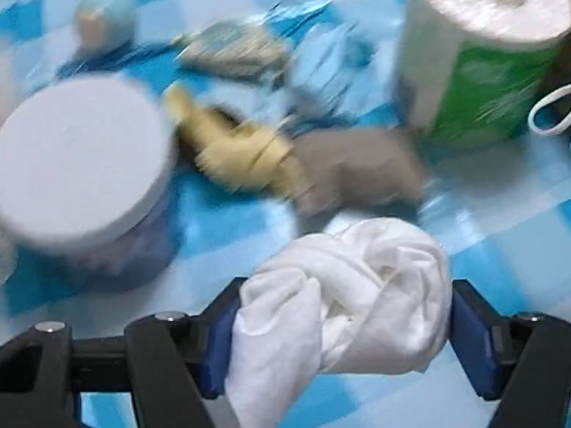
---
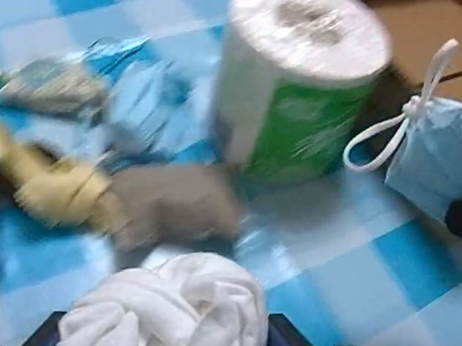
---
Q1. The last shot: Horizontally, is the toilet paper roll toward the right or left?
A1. Right.

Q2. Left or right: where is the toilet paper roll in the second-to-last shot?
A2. Right.

